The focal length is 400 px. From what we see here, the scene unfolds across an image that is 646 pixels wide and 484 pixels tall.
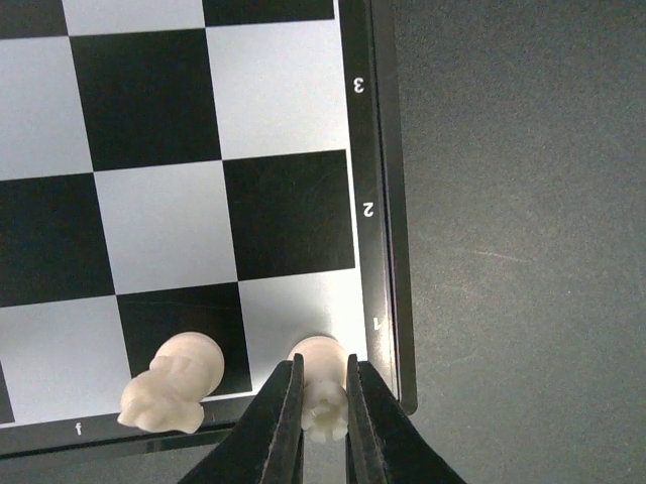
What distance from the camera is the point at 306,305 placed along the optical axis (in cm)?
10.7

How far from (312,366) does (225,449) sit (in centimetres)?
4.8

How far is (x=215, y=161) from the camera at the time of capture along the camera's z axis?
99mm

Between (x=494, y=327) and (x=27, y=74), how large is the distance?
14.8 centimetres

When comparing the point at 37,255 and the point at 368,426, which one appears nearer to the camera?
the point at 368,426

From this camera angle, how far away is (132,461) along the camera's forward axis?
126 millimetres

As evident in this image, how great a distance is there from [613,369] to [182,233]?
0.493 feet

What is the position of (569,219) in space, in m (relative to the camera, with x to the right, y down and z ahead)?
(0.080, -0.008, 0.127)

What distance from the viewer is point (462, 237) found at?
125mm

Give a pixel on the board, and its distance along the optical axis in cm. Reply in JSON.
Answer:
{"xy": [151, 110], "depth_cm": 9.6}

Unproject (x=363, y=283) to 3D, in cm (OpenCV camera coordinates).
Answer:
(1.1, 1.1, 10.8)

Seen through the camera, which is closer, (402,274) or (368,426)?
(368,426)

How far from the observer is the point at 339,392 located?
0.091m

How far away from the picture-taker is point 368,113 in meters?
0.101

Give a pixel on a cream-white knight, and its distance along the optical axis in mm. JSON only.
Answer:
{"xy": [172, 383], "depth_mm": 86}

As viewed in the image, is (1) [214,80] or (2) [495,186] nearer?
(1) [214,80]

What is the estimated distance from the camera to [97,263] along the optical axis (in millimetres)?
100

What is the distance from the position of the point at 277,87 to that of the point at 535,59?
80mm

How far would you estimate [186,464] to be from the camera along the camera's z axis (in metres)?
0.128
